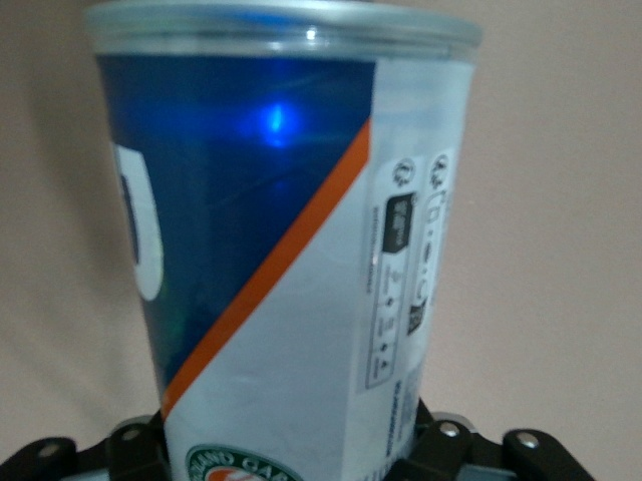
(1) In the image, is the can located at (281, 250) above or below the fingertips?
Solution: above
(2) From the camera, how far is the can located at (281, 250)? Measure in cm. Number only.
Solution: 6.5
